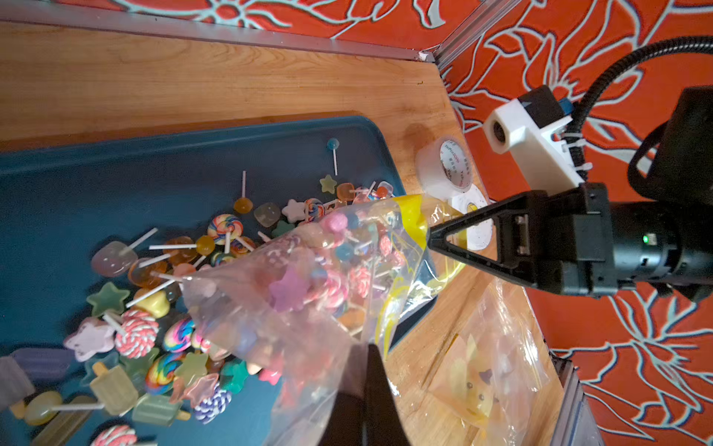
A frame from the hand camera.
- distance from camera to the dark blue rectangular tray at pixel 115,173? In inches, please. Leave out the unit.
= 7.7
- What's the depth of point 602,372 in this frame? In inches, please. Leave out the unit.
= 21.4
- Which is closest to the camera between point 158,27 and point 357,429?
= point 357,429
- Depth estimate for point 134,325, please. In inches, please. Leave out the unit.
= 6.5
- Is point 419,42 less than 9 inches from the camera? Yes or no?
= No
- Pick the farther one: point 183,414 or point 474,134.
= point 474,134
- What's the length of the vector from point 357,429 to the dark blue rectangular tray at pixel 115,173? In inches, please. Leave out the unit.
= 9.7
